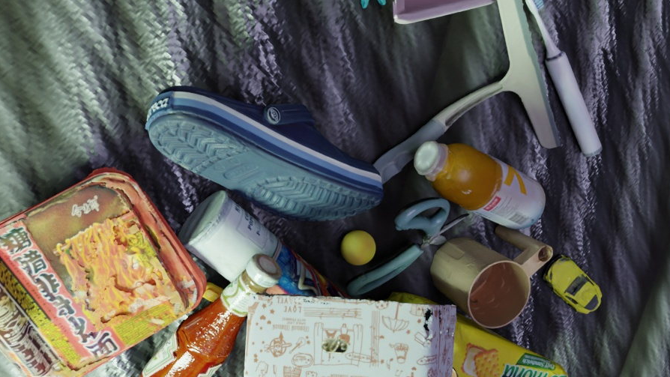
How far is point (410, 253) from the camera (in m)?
0.77
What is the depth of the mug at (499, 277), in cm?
83.1
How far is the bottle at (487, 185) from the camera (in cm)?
79.0
